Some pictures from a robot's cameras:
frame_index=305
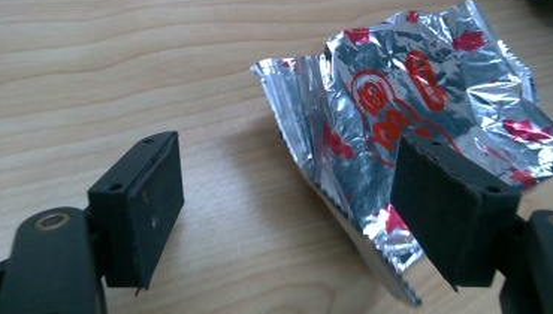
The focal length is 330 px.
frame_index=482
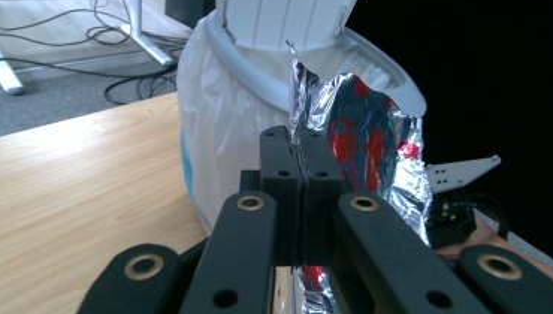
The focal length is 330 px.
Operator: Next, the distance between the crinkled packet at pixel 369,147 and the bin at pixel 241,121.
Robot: About 121 millimeters, straight-line.
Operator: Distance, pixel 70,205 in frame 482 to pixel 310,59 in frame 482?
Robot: roughly 340 millimeters
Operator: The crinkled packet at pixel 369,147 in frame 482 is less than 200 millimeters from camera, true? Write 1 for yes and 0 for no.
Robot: 1
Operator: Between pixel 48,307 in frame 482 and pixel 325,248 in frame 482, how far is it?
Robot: ~341 millimeters
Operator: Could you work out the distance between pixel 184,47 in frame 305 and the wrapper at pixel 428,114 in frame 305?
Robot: Looks like 122 millimeters.
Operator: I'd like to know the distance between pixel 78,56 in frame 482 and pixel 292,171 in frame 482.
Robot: About 1977 millimeters, straight-line.
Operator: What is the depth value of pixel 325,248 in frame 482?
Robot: That's 92 millimeters.
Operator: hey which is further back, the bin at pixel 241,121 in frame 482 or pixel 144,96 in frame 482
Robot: Pixel 144,96 in frame 482, I'd say.
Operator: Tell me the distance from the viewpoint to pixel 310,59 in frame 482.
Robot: About 378 millimeters from the camera.
